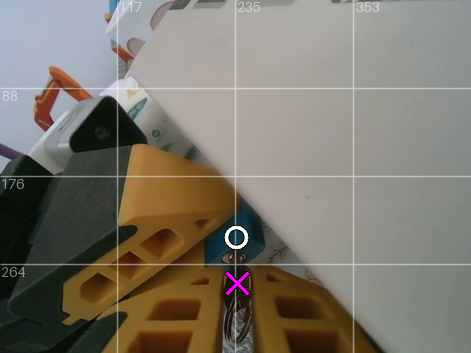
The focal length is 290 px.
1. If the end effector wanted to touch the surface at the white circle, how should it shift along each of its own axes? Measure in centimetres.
0 to the left / 1 up / 1 forward
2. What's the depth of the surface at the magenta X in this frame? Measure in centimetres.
10
